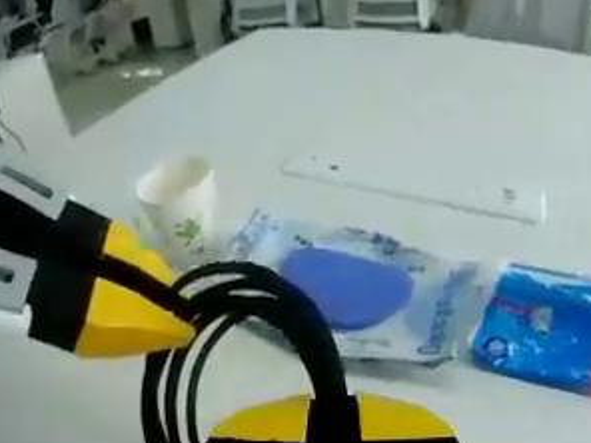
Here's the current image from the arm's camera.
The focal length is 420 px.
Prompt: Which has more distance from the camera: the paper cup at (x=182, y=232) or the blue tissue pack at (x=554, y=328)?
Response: paper cup

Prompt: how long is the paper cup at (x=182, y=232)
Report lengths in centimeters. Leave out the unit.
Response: 9.8

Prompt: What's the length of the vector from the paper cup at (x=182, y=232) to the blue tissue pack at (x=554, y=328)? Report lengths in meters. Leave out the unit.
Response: 0.312

